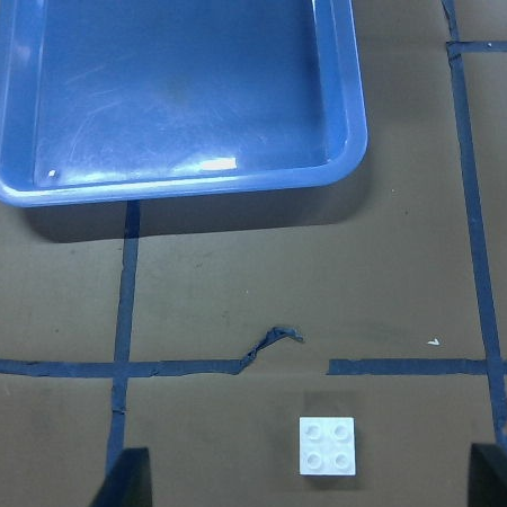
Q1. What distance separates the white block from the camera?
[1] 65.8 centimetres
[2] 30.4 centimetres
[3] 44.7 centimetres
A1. [2] 30.4 centimetres

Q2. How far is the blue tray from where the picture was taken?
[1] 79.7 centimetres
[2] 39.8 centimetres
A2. [2] 39.8 centimetres

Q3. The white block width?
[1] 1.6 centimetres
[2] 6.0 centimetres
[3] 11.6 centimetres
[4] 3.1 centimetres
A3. [4] 3.1 centimetres

